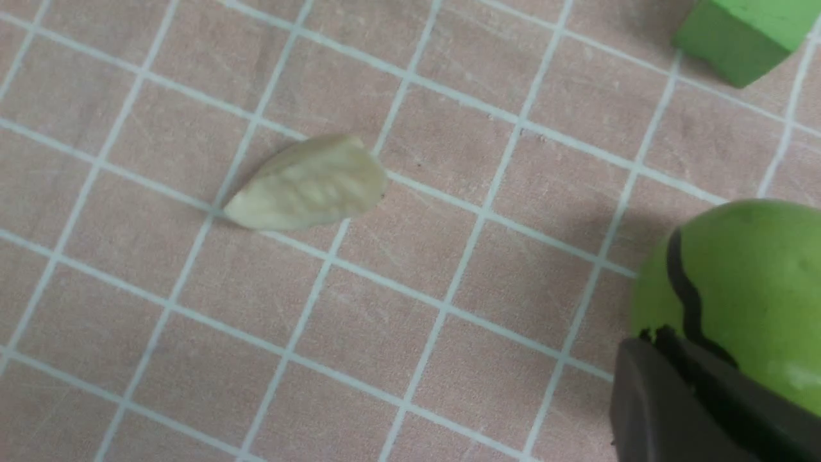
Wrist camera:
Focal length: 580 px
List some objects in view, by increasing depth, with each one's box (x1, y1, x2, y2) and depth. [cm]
green ball: [632, 200, 821, 416], 15.5 cm
green block: [673, 0, 821, 88], 20.6 cm

